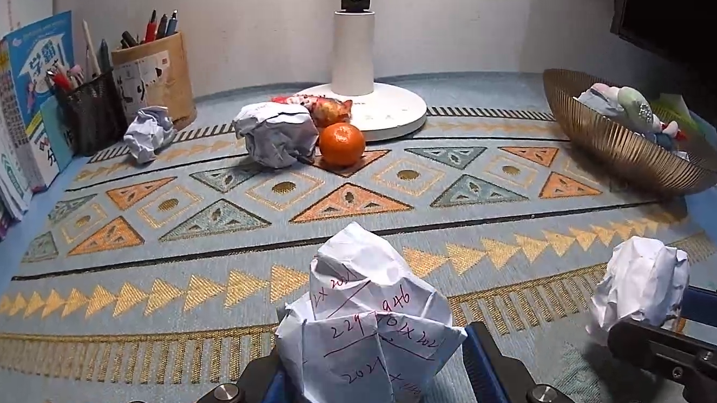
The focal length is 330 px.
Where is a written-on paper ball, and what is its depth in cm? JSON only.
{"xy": [368, 341], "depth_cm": 8.3}
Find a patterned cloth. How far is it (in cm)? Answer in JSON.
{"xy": [171, 314], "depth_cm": 15.7}
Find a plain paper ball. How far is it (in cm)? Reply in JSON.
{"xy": [642, 290], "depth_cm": 11.4}
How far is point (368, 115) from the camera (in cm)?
31.7
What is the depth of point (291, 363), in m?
0.085
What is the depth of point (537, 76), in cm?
45.8
